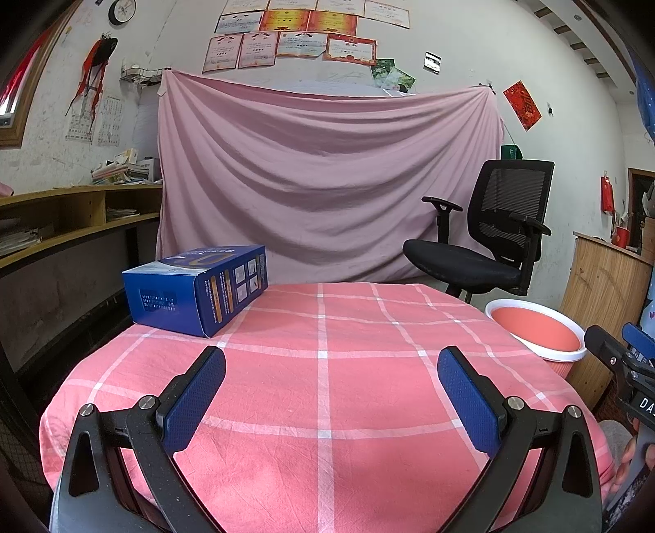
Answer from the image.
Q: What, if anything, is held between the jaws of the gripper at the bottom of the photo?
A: The gripper is not holding anything.
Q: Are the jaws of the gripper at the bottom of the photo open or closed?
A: The gripper's jaws are open.
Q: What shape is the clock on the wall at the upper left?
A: The clock is round.
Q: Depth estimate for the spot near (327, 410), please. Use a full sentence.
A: In this image, the depth of the spot near (327, 410) is roughly 17.9 centimetres.
